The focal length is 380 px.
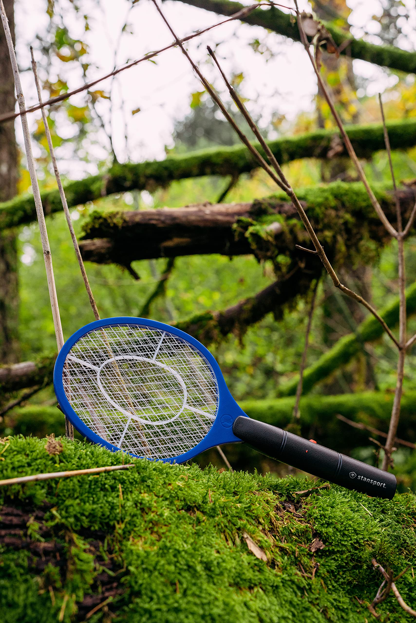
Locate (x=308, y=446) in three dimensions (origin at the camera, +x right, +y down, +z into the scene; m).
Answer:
(0.41, 0.55, 1.56)

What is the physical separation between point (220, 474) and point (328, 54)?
7802mm

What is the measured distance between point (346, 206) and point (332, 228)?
0.25 metres

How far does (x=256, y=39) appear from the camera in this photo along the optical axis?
12.1ft

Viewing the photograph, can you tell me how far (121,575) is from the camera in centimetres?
106

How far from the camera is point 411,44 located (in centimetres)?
536

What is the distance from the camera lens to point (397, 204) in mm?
2389

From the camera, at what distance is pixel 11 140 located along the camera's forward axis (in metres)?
5.00

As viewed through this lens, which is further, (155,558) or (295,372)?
(295,372)

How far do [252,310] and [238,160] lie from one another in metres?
1.74

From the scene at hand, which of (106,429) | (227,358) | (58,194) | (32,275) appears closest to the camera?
(106,429)

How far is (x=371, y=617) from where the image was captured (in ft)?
4.04

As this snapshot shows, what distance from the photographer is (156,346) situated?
171cm

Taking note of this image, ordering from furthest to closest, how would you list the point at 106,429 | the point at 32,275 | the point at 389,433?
the point at 32,275
the point at 389,433
the point at 106,429

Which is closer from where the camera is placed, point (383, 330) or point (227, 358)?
point (383, 330)

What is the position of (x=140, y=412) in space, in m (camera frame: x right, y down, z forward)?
(-0.29, 0.43, 1.62)

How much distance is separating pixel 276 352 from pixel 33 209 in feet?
15.1

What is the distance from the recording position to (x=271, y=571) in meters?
1.21

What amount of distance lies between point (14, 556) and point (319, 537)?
3.25 feet

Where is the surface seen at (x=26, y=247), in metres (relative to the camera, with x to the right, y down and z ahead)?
(-5.11, -1.81, 10.85)

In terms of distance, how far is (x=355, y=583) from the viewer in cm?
130

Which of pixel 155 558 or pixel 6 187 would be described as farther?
pixel 6 187

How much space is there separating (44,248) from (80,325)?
7.44 meters
